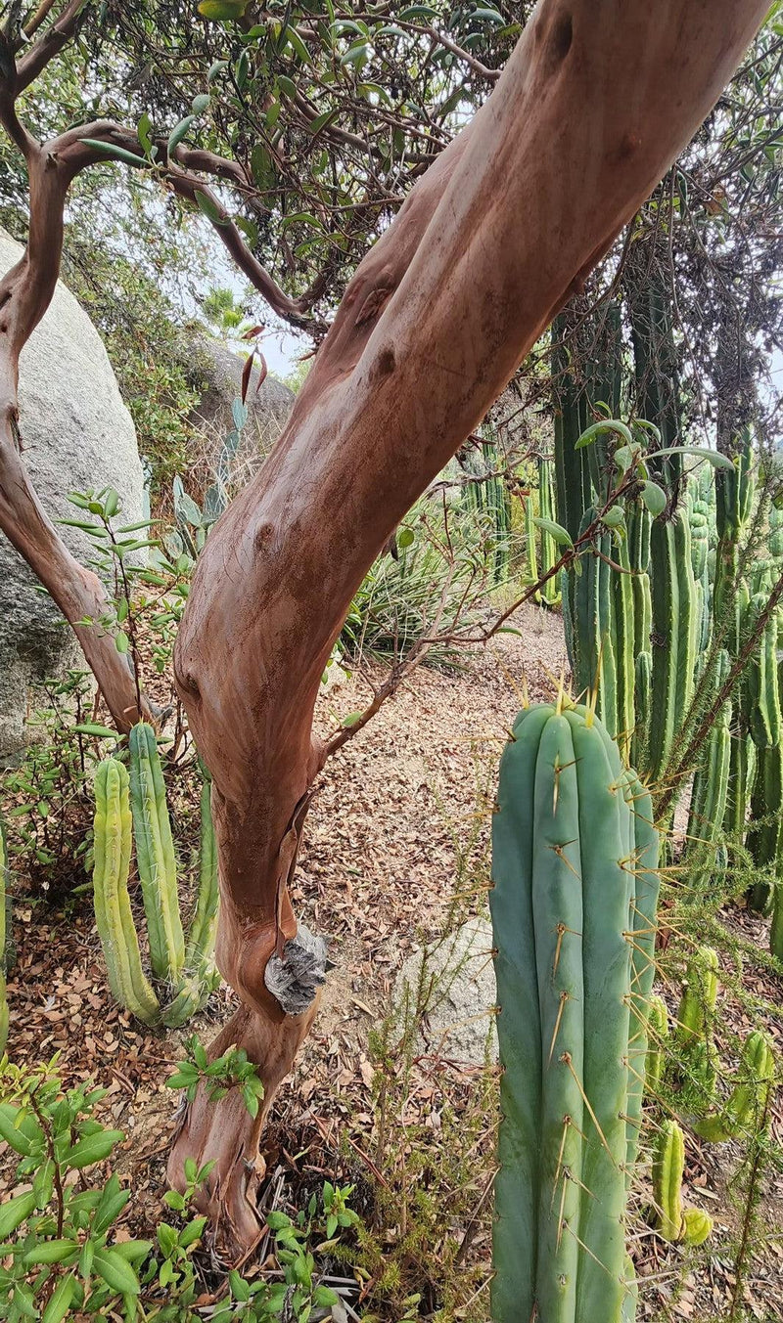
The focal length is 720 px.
(1) Of the cluster of cactus at (157, 889) and the surface at (528, 236), which is a longer way from the camera?
Solution: The cluster of cactus at (157, 889).
(2) Which of these is closer to the viewer: the surface at (26, 621) or the surface at (249, 770)?
Solution: The surface at (249, 770).
(3) I'd like the distance from the camera to the surface at (564, 242).
Solution: ~64 cm.
(4) how far between the cluster of cactus at (157, 889) and the surface at (528, 236)
Solution: ~150 cm.
(5) Length of the straight line joining the surface at (564, 242) and the surface at (26, 621)?
Solution: ~229 cm.
